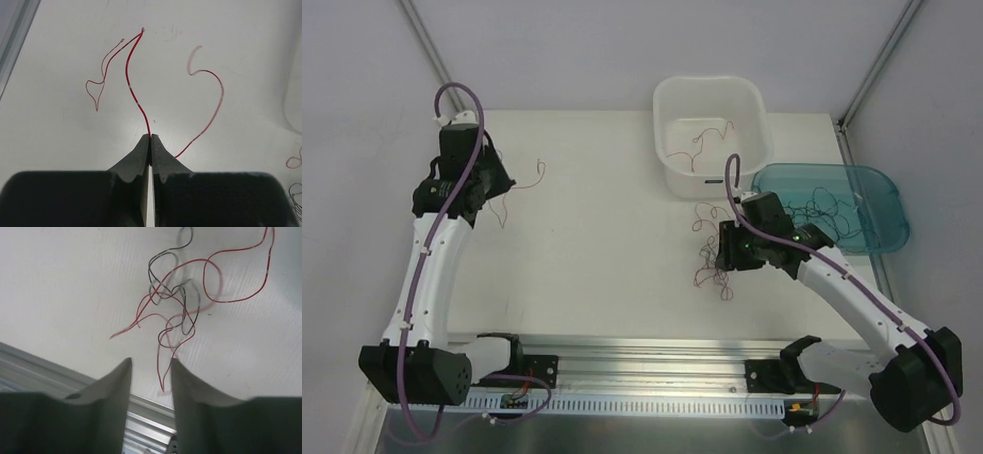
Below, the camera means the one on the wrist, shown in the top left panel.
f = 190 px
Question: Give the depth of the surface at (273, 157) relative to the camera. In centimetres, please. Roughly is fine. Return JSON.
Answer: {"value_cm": 45}

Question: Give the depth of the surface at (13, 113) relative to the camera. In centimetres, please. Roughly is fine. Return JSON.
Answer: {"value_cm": 36}

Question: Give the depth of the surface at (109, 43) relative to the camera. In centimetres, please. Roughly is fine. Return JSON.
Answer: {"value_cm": 39}

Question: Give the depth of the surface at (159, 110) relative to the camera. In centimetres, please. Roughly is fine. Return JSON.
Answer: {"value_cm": 40}

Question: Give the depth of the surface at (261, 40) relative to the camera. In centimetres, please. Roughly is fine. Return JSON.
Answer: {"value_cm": 44}

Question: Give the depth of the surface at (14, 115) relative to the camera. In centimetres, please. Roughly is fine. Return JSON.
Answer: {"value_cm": 36}

